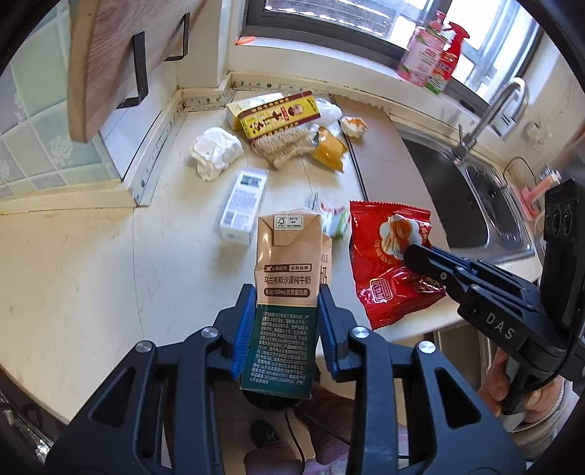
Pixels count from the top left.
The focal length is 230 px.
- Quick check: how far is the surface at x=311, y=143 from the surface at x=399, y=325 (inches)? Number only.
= 11.1
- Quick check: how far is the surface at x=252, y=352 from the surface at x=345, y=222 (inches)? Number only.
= 8.8
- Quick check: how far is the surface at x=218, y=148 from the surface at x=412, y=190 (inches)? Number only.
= 12.9
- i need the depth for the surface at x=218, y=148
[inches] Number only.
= 10.7
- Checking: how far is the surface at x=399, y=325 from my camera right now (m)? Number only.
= 0.241
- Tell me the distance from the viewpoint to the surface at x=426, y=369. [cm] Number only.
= 5.2
